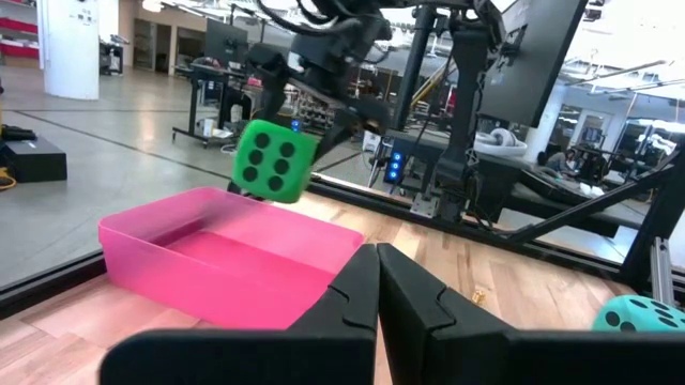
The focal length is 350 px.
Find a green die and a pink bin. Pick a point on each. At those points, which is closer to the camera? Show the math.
Green die: at (272, 165), depth ≈ 37.8 cm
Pink bin: at (233, 260), depth ≈ 46.1 cm
Depths: 37.8 < 46.1
Closer to the camera: green die
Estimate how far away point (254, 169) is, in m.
0.376
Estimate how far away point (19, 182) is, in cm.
250.4
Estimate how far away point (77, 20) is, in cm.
435.8
